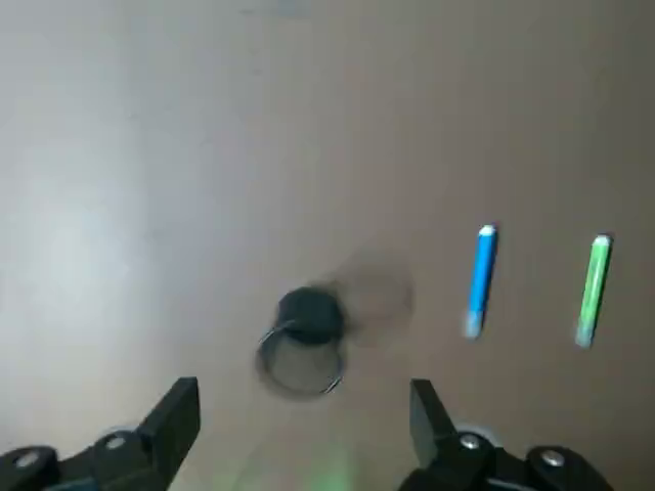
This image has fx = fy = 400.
- sideways move needed to align with the green marker located at column 592, row 291 in mm?
- right by 297 mm
- How far is the blue marker located at column 479, row 280 from where the fingertips are in mm?
- approx. 331 mm
- would 200 mm of forward travel leave the gripper short of the green marker located at column 592, row 291
- yes
